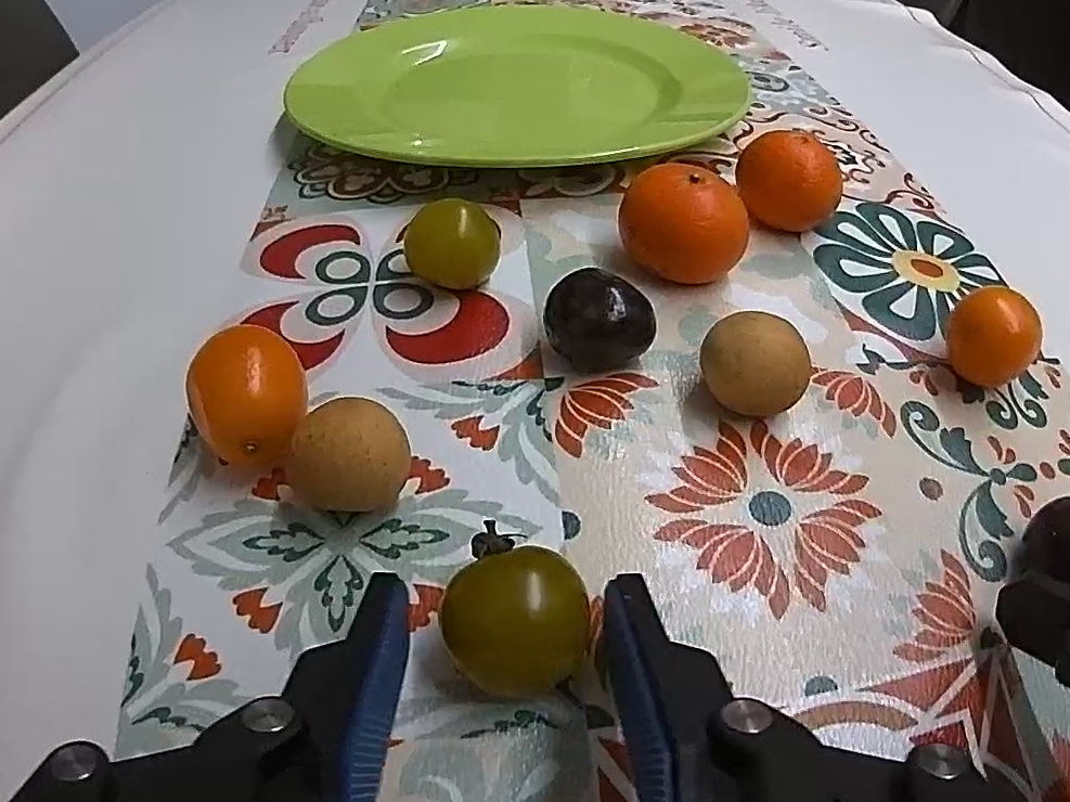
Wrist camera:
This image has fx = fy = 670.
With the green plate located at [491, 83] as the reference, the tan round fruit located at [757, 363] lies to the right in the picture.
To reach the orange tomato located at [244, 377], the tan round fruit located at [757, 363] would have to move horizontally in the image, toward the left.
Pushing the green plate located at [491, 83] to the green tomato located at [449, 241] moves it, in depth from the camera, closer
